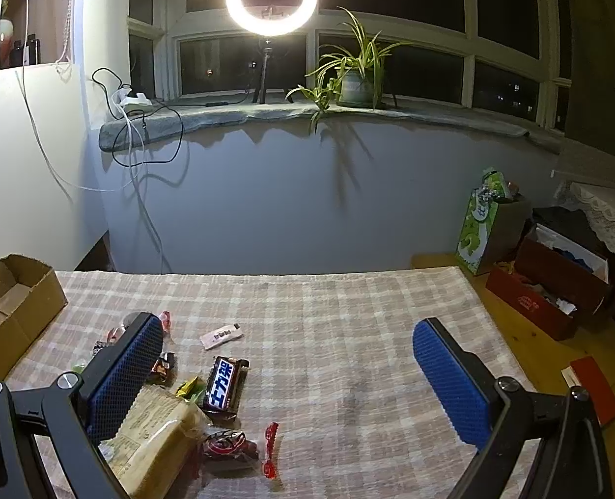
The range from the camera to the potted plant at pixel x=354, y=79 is 65 cm.
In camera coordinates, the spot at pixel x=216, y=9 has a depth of 106 cm.
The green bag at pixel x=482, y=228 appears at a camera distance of 79 cm.
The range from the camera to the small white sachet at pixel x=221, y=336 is 33 cm.
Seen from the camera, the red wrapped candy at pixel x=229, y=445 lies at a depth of 20 cm.
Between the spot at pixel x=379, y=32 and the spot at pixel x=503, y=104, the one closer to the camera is the spot at pixel x=379, y=32.
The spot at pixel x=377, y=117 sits 71 cm from the camera.
